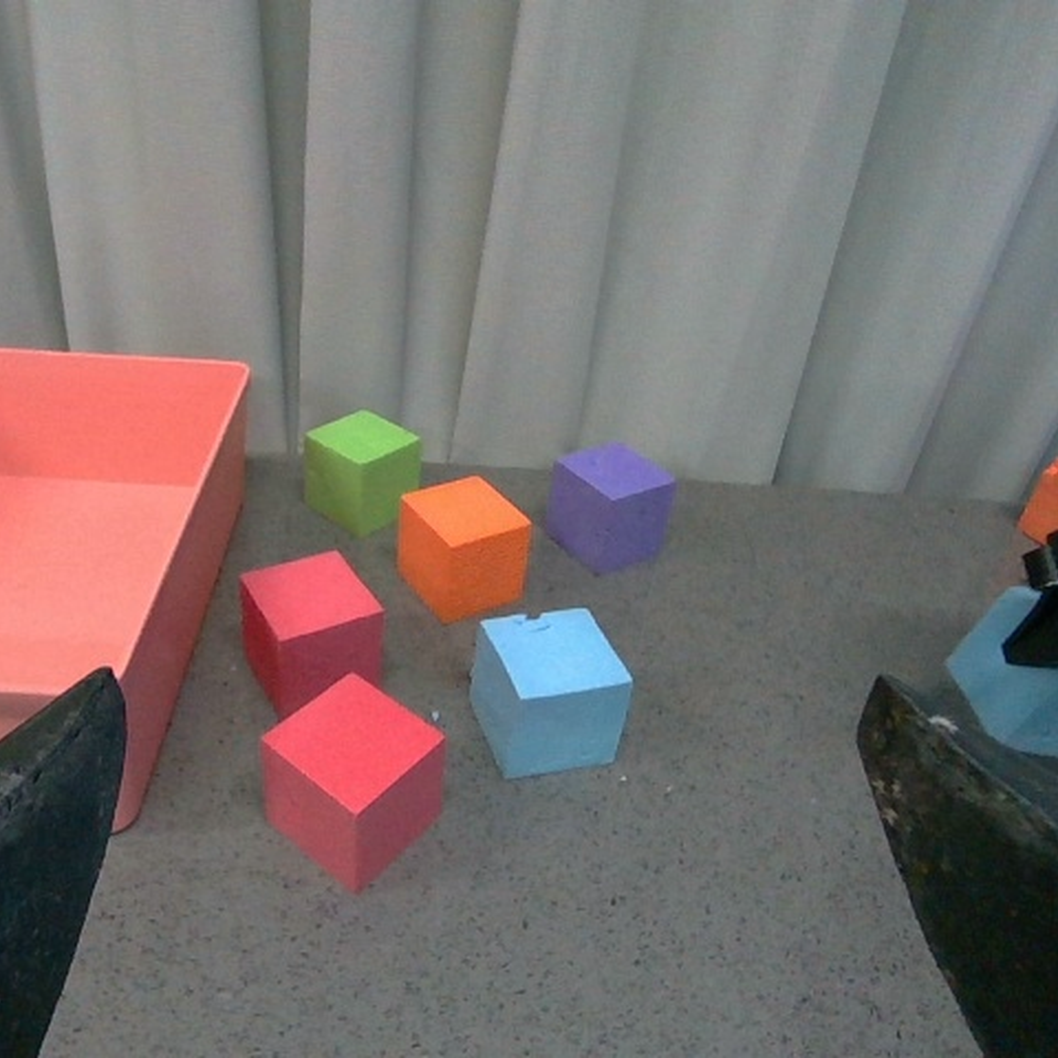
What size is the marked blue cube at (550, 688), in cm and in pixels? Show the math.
Physical size ~ 7.9 cm
Endpoints: (540, 616), (563, 770)
Size in pixels = sqrt((563 - 540)**2 + (770 - 616)**2) = 156 px
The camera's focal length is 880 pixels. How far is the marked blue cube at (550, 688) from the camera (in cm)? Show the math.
Distance = focal length * physical size / size in pixels = 880 * 7.9 / 156 = 44.6 cm
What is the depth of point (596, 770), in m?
0.457
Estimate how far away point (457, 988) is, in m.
0.353
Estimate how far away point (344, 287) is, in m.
0.631
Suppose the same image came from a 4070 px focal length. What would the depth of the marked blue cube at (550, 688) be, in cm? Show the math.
Distance = focal length * physical size / size in pixels = 4070 * 7.9 / 156 = 206.1 cm
